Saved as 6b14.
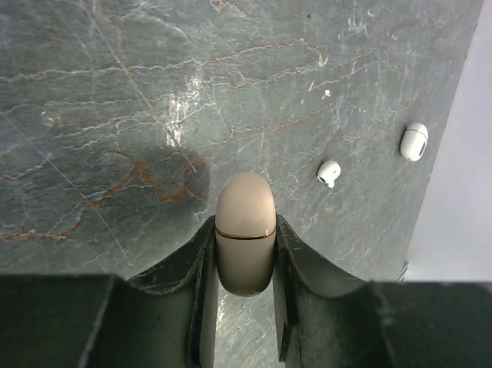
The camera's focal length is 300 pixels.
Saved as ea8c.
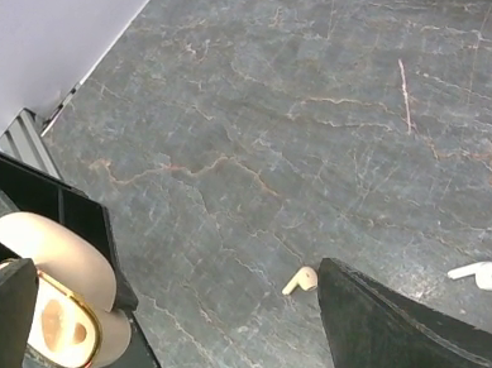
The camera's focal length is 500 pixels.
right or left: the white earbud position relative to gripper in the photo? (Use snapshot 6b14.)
Right.
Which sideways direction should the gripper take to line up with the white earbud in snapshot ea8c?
Right.
